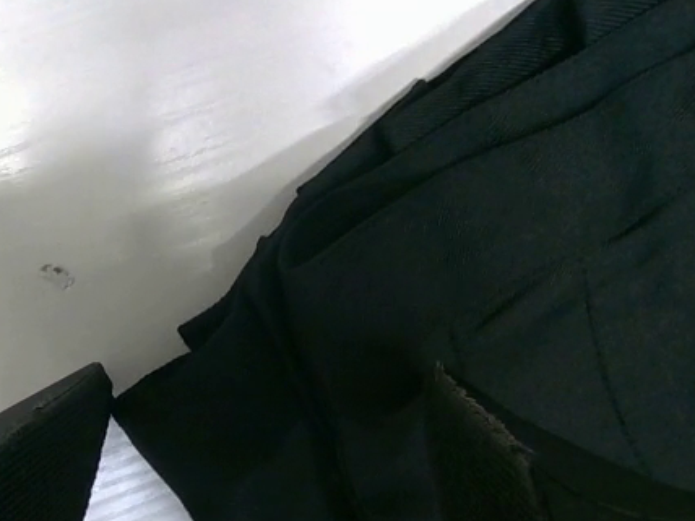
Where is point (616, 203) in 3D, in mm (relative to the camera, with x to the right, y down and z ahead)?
(70, -15, 175)

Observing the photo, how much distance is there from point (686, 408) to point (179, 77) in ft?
0.565

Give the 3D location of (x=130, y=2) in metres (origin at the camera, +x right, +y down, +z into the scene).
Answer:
(-0.045, -0.053, 0.131)

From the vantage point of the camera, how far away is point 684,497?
79 mm

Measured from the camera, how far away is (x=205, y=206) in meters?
0.145

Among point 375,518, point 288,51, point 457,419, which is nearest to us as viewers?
point 457,419

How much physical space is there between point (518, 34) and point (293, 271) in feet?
0.260

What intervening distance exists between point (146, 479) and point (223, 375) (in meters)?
0.033

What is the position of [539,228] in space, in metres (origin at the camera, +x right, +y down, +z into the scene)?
(0.049, -0.008, 0.170)

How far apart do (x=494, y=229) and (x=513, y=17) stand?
2.07 inches

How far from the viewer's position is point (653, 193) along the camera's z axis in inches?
7.01

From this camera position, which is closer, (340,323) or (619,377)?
(340,323)

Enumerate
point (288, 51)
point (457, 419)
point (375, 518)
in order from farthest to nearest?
point (375, 518) > point (288, 51) > point (457, 419)

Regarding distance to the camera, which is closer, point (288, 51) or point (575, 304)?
point (288, 51)

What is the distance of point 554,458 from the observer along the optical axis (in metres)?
0.091

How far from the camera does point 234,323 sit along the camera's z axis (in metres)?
0.151

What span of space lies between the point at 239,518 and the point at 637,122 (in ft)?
0.475

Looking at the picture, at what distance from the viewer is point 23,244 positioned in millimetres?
132

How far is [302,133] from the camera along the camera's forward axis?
5.94 inches

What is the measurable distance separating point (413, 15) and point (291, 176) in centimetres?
4.7

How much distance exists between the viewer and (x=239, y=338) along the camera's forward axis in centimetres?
15.2

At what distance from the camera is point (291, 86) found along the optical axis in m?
0.148

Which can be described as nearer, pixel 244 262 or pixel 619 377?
pixel 244 262
